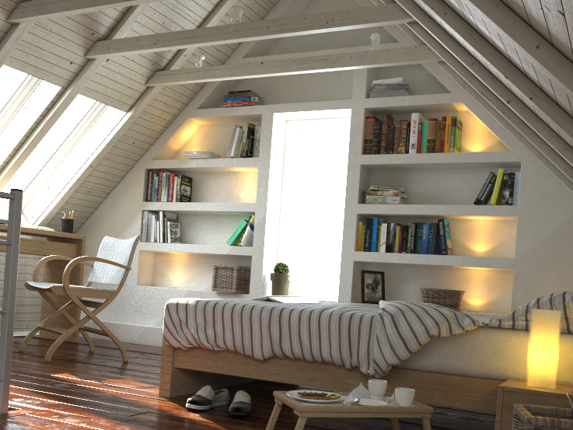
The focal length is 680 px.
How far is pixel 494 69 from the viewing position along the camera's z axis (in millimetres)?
2106

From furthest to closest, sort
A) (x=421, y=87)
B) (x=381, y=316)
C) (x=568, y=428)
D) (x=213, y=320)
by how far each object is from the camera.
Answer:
1. (x=421, y=87)
2. (x=213, y=320)
3. (x=381, y=316)
4. (x=568, y=428)

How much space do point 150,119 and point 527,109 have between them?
129 inches

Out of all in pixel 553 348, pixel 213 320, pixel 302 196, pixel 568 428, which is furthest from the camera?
pixel 302 196

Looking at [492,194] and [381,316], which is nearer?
[381,316]

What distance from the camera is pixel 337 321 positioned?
2.63m

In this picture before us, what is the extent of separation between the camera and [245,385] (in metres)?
3.52

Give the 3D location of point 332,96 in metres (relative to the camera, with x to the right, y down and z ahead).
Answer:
(0.33, -0.85, 5.08)

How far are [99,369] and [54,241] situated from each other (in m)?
1.79

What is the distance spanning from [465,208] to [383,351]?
6.92ft

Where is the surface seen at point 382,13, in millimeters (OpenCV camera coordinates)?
(473, -989, 3515)

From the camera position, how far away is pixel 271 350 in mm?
2748

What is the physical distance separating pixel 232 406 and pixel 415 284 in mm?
2262

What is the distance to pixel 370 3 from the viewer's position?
4806mm

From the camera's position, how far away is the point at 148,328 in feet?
17.1

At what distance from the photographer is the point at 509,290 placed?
435 cm

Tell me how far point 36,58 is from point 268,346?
2.48 metres

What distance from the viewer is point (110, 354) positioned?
4.45 metres

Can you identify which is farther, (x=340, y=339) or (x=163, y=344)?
(x=163, y=344)

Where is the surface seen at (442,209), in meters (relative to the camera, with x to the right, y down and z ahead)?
(1.00, -0.03, 4.40)

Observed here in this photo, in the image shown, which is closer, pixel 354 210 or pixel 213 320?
pixel 213 320

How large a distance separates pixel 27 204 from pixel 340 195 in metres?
2.45

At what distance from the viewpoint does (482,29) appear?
201 cm
